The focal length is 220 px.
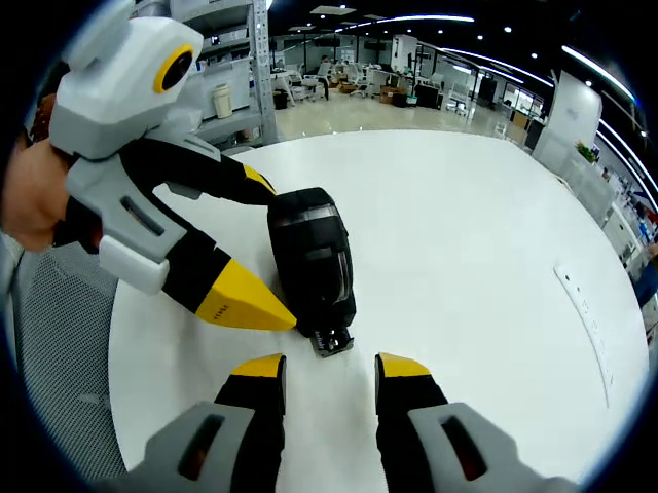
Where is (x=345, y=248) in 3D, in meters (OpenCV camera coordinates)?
(0.006, -0.003, 0.122)

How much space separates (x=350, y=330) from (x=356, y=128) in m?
2.928

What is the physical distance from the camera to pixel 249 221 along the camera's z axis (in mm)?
241

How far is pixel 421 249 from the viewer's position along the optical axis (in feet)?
0.706

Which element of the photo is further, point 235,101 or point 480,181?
point 235,101

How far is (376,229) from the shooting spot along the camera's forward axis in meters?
0.232

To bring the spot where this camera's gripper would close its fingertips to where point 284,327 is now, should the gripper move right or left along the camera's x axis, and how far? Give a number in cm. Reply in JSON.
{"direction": "left", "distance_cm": 2.9}

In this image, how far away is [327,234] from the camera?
0.119 meters

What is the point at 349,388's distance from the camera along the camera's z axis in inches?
5.27

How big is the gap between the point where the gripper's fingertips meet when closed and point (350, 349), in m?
0.030

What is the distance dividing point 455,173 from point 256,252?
1.152 ft

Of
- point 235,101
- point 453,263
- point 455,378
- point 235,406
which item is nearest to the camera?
point 235,406

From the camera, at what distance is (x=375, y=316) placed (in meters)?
0.170

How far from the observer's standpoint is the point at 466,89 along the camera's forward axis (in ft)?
11.234

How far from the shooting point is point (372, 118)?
285.6 cm

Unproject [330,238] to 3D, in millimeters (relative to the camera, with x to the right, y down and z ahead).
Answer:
(-2, -8, 119)

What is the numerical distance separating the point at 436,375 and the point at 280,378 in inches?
4.84

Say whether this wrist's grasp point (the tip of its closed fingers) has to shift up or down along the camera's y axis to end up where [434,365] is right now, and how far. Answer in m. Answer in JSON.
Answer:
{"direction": "down", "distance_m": 0.025}

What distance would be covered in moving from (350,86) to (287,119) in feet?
7.555

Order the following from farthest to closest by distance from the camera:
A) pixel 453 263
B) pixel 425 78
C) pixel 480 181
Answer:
pixel 425 78 > pixel 480 181 > pixel 453 263

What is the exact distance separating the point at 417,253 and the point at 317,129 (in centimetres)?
282.0

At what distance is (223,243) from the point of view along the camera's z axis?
21.9 centimetres

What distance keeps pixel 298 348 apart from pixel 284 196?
0.363 ft

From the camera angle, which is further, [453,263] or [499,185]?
[499,185]

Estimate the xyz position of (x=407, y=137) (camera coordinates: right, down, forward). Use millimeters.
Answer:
(167, -266, 425)

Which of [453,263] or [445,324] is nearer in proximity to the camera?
[445,324]

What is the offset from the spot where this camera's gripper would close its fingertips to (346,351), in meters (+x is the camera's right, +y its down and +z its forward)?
(0.005, 0.012, 0.026)
